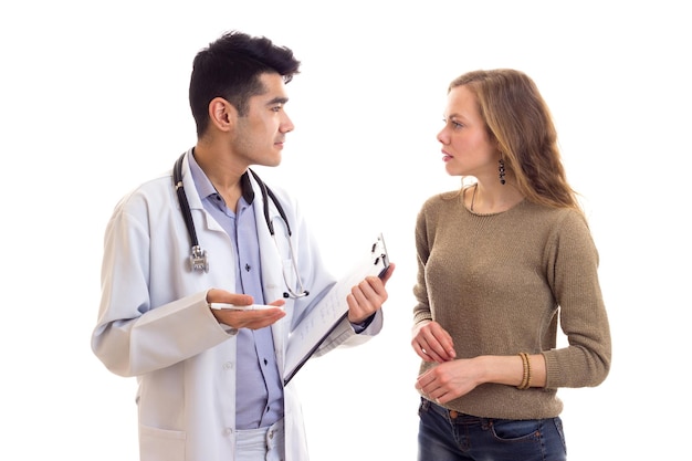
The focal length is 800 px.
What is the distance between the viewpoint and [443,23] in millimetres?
3252

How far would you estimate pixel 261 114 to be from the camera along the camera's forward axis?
6.57 feet

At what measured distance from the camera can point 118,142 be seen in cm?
322

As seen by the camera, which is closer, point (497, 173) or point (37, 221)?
point (497, 173)

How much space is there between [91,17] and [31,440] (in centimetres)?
169

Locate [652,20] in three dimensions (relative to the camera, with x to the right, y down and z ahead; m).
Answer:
(1.20, -0.82, 3.12)

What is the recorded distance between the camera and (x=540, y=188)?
6.24 ft

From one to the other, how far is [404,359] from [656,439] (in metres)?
1.04

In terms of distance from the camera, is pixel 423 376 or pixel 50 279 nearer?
pixel 423 376

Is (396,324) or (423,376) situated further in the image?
(396,324)

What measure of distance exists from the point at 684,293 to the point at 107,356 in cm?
228

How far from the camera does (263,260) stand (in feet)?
6.54

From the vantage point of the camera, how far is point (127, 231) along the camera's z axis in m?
1.82

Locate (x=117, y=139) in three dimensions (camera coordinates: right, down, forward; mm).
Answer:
(-920, -365, 3223)

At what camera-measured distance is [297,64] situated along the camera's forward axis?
2084 millimetres

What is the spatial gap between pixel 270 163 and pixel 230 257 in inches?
10.6

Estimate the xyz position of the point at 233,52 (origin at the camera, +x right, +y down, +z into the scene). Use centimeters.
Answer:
(-28, -45, 203)

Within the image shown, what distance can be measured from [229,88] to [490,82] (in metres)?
0.65

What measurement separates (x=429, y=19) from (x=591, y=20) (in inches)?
25.2

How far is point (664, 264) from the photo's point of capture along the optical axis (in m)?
3.16

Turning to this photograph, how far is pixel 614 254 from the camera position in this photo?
3.22 m
